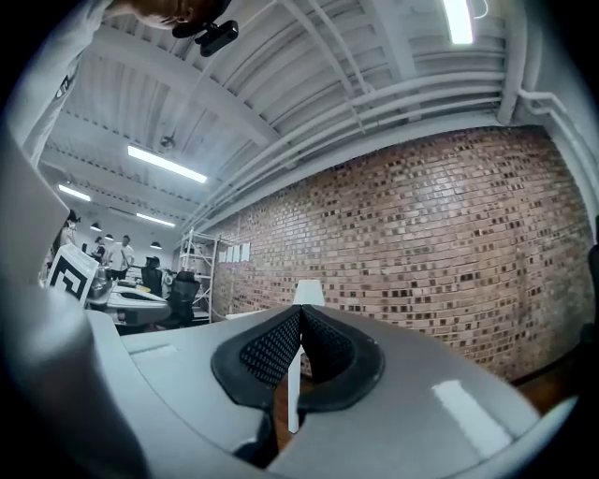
What distance is the spot at pixel (181, 224) from the camera at (metres)? -> 4.30 meters.
How far is the spot at pixel (296, 287) from me, looking through this camera (metres)? -> 1.46 meters.
How far off is the spot at pixel (277, 227) from whoever took this picture (metres)? -> 1.86 meters.
What's the length of the vector from the spot at pixel (181, 224) to the spot at pixel (296, 287) (metres)? -> 5.35 meters.
